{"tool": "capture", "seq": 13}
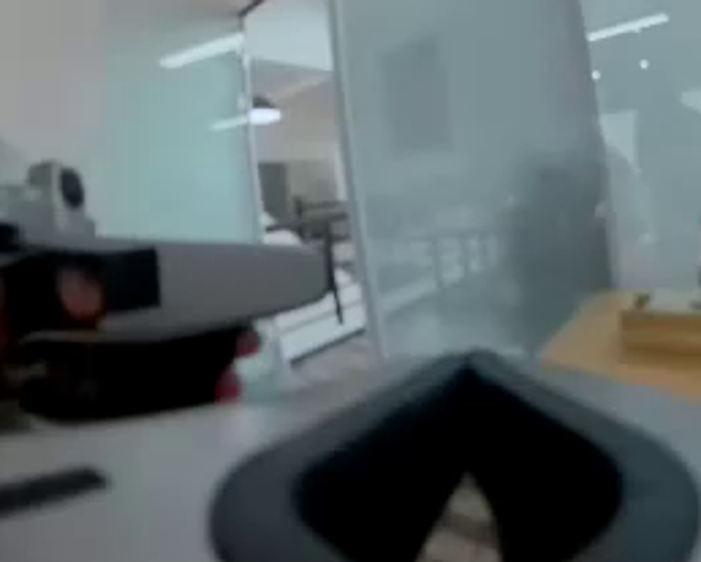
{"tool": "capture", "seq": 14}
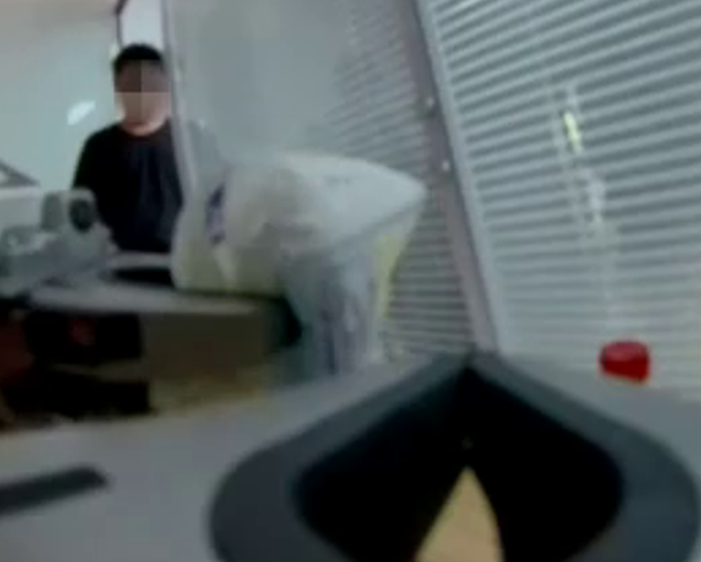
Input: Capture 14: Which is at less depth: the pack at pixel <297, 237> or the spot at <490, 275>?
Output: The pack at pixel <297, 237>.
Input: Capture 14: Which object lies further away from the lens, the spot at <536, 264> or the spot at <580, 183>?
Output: The spot at <536, 264>.
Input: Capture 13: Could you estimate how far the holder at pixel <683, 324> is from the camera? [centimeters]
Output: About 60 cm.
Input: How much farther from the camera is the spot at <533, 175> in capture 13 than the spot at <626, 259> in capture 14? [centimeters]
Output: 73 cm.
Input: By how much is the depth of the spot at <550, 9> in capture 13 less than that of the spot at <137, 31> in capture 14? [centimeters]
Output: 75 cm.
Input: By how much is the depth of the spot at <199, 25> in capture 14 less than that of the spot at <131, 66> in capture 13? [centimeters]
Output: 91 cm.
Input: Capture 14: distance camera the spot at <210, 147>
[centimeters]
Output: About 117 cm.
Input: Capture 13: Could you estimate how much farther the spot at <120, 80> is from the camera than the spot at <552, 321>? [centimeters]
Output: About 72 cm.
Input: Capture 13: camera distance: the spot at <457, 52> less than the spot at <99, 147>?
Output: Yes.
